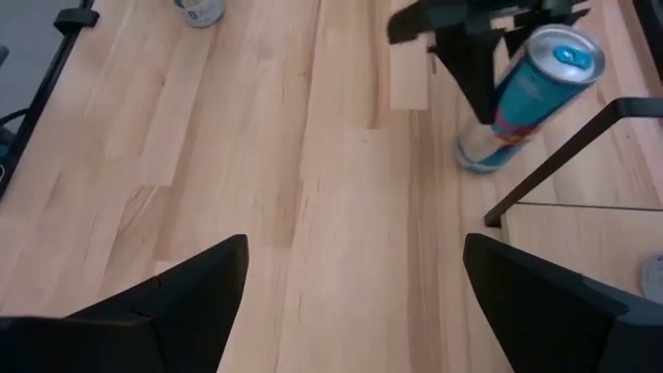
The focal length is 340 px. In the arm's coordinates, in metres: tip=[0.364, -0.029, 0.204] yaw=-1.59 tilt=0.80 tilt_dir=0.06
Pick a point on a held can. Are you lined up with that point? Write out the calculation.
Held can: pixel (523, 95)
Going straight down, the gripper lands at: (358, 308)
Gap right in the picture ~ 0.121 m
Gap up in the picture ~ 0.131 m
Picture right, in the arm's axes = (cos(yaw), sin(yaw)) = (cos(-1.59), sin(-1.59)) = (-0.019, -1.000)
Picture up, in the arm's axes = (-sin(yaw), cos(yaw)) = (1.000, -0.019)
Move = gap right * picture right + gap up * picture up = 0.121 * (-0.019, -1.000) + 0.131 * (1.000, -0.019) = (0.129, -0.123) m
Target = tip + move = (0.364, -0.029) + (0.129, -0.123) = (0.493, -0.152) m
Distance to move = sqrt(0.129**2 + (-0.123)**2) = 0.178 m
Lined up (within 0.02 m)? 0.178 >= 0.02, so no
